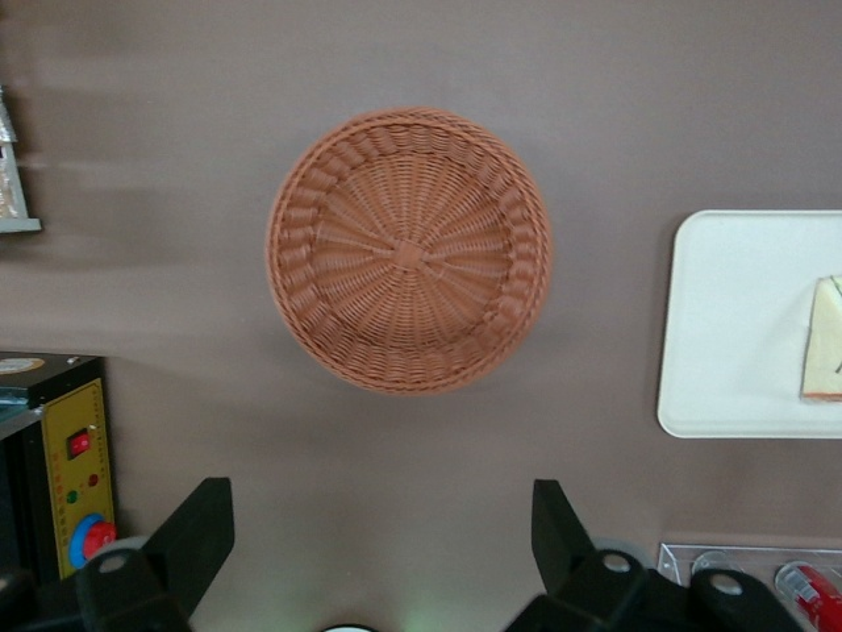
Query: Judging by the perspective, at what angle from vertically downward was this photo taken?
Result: 11 degrees
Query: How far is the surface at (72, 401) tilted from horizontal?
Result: 90 degrees
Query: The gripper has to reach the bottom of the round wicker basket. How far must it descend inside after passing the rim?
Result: 0.049 meters
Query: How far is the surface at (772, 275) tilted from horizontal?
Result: 0 degrees
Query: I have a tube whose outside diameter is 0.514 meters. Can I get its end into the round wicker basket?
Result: nope
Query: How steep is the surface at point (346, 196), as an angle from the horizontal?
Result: 9 degrees
